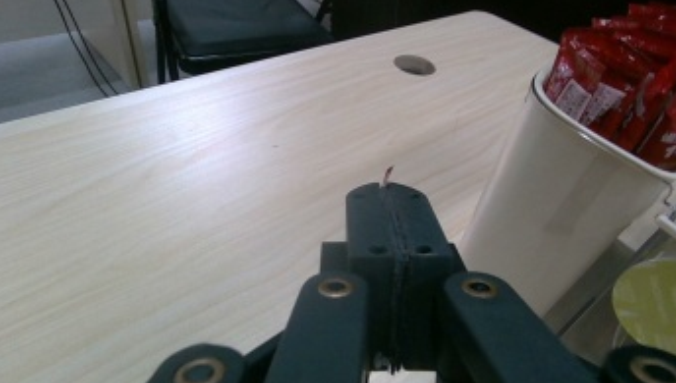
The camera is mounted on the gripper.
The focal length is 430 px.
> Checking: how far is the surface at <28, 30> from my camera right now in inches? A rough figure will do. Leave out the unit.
48
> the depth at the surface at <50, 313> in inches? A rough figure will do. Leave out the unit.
9
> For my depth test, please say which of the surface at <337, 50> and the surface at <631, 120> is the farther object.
surface at <337, 50>
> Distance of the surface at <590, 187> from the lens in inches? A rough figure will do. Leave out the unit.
7
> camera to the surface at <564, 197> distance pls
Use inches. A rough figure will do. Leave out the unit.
7
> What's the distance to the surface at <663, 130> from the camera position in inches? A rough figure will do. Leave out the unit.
7
